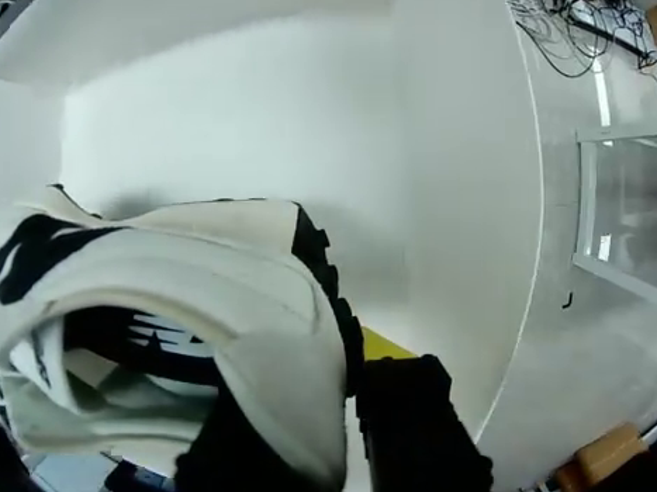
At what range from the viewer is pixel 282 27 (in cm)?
18.4

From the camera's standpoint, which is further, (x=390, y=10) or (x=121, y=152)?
(x=121, y=152)

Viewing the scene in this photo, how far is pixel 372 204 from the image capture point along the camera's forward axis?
0.210 m

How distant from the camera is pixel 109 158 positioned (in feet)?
0.721

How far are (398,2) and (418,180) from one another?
0.137 m

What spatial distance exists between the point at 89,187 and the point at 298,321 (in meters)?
0.291

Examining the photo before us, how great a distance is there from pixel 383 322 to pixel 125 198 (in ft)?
0.833

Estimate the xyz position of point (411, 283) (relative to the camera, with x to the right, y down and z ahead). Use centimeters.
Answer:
(6.3, 2.9, 21.8)

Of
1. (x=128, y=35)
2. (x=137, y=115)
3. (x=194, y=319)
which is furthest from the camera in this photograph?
(x=137, y=115)

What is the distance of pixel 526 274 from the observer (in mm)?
80

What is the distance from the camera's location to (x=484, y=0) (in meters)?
0.064

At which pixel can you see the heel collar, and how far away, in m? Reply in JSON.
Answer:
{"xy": [283, 357], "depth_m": 0.074}

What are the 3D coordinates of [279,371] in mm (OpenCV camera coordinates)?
(-13, 33, 71)

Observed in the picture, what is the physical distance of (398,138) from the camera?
0.648 ft

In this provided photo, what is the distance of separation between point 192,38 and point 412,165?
0.212 meters

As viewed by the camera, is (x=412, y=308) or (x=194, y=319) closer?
(x=194, y=319)

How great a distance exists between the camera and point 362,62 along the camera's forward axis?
18.7 cm

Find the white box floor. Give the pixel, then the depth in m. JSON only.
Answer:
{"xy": [297, 78], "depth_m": 0.194}

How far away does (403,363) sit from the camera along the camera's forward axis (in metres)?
0.085
